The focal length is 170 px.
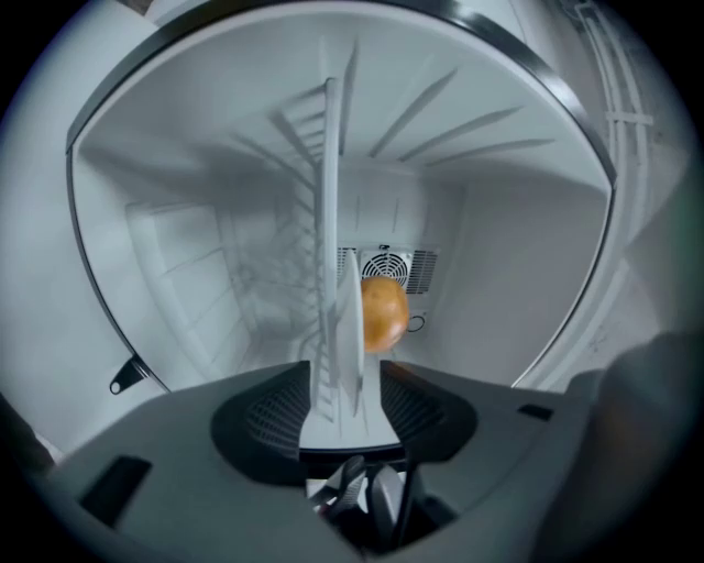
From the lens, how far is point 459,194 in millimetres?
229

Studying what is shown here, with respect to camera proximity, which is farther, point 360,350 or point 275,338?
point 275,338

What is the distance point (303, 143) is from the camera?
0.435 feet

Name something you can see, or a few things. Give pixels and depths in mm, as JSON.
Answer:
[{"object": "round fan grille", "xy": [384, 267], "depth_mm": 271}]

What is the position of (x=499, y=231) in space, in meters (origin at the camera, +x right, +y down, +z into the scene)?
(0.203, -0.069, 0.178)

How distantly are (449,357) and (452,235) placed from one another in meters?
0.233

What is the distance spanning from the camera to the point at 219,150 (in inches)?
4.37

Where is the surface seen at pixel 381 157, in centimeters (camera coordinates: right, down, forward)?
(3.7, -15.6, 17.9)

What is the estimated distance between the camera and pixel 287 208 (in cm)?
22.6

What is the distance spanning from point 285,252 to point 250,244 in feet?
0.199

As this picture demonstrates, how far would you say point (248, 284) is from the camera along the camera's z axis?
271 millimetres

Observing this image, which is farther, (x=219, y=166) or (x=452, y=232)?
(x=452, y=232)

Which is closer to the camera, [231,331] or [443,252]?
[231,331]

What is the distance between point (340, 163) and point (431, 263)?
225 mm

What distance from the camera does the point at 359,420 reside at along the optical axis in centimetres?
21.7

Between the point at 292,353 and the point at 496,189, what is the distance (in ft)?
1.497

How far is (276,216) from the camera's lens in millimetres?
230

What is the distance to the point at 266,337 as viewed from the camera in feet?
1.088
